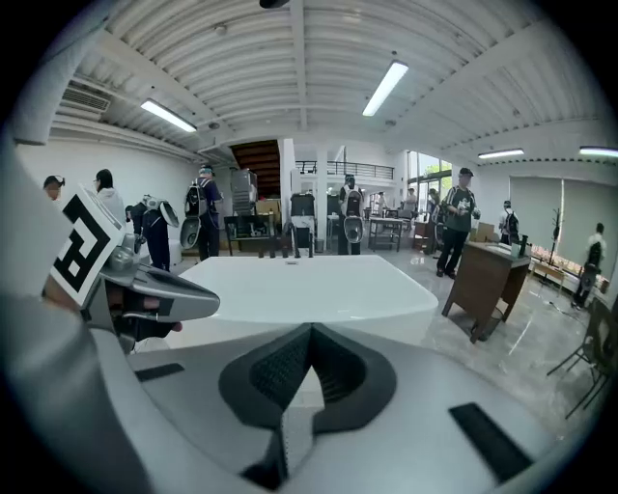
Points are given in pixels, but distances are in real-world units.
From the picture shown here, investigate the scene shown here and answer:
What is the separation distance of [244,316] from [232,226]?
10.519 ft

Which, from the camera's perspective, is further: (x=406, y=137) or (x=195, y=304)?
(x=406, y=137)

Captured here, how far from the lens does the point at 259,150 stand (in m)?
3.325

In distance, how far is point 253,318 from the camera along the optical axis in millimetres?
495

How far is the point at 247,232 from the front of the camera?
3.195 meters

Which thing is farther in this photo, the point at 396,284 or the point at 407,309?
the point at 396,284

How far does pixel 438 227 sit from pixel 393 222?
1090mm

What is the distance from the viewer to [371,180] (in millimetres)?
6278

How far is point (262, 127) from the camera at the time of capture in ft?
8.392

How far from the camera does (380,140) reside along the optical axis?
2.747 meters

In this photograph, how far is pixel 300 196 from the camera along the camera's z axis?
3.341 m

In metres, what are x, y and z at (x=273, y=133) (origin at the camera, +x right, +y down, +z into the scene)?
(-0.831, -2.586, 2.612)

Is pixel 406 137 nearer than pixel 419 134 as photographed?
No

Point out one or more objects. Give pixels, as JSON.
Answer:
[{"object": "person", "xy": [463, 227]}, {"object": "brown cabinet", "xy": [488, 281]}]

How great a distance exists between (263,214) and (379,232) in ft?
9.116

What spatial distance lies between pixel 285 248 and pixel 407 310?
914 mm

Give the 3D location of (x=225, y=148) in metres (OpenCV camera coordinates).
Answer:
(-2.190, -2.643, 2.920)

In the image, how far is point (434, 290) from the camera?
157.5cm
